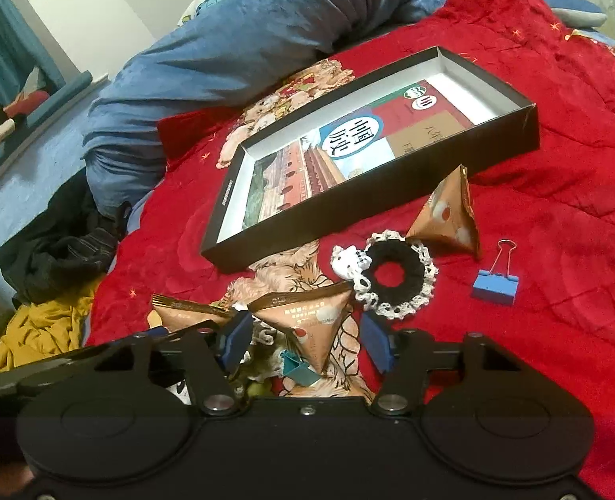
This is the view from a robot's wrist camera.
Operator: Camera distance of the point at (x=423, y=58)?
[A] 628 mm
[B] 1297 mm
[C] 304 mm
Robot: [C] 304 mm
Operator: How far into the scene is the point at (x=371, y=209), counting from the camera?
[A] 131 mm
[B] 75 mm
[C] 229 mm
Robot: [C] 229 mm
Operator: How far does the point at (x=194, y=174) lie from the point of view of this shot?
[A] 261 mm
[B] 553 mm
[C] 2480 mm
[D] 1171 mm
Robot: [B] 553 mm
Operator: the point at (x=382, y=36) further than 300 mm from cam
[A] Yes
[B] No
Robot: [A] Yes
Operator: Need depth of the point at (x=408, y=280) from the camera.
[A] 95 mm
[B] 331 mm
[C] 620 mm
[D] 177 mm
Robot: [D] 177 mm
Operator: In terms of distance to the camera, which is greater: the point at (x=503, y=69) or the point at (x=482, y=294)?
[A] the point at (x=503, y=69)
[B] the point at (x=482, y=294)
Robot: [A] the point at (x=503, y=69)
